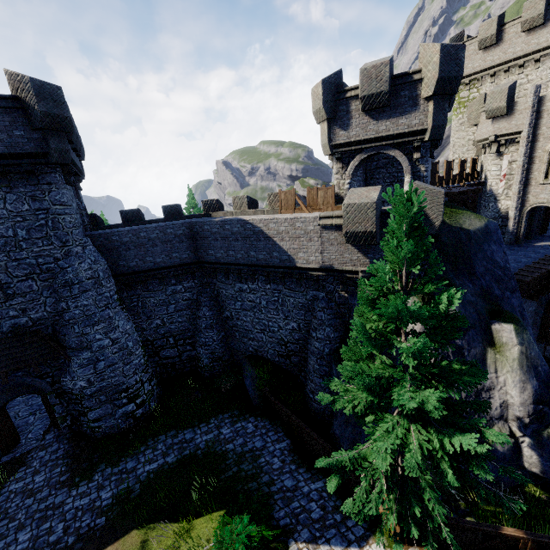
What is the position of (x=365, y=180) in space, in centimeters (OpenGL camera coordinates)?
(635, 659, -1927)

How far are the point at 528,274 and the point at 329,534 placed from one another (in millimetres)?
17060

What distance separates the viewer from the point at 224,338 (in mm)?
18922

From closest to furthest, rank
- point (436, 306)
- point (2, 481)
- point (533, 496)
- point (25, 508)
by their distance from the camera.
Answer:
point (436, 306) → point (533, 496) → point (25, 508) → point (2, 481)

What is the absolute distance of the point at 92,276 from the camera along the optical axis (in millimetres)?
14062

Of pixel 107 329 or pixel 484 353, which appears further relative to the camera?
pixel 107 329

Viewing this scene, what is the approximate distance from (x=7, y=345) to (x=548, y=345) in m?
30.4

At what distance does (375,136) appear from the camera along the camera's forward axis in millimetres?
14203

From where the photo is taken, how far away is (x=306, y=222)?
13133 mm

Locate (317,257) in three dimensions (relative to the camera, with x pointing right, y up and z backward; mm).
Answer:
(2077, 860, -13430)

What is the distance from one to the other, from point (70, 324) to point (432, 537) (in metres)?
16.5

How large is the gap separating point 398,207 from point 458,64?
33.7ft

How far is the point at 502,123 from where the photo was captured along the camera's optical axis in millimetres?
20984

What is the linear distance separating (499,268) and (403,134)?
8.24 m

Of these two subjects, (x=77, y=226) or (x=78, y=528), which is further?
(x=77, y=226)

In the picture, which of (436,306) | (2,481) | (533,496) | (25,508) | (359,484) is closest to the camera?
(436,306)

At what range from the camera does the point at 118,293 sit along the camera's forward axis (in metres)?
15.7

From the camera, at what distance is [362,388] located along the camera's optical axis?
7.83m

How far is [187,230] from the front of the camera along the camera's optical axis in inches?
664

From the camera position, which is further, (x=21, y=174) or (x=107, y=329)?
(x=107, y=329)

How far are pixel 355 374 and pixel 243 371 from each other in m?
11.4

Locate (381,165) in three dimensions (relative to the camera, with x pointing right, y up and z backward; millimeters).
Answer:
(7152, 7384, -18531)

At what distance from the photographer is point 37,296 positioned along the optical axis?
43.7 feet
